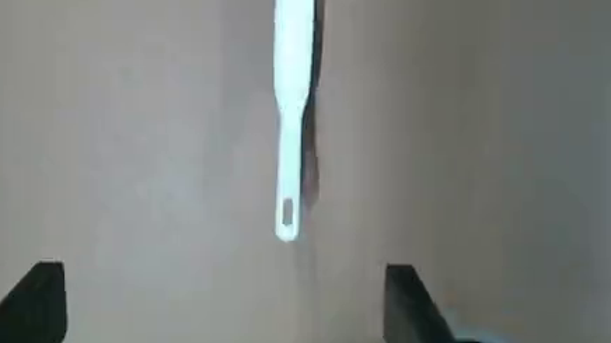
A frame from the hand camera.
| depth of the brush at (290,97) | 22.0 in |
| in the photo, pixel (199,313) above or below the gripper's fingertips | below |
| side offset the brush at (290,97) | 1.4 in right |
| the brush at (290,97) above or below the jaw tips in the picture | above |
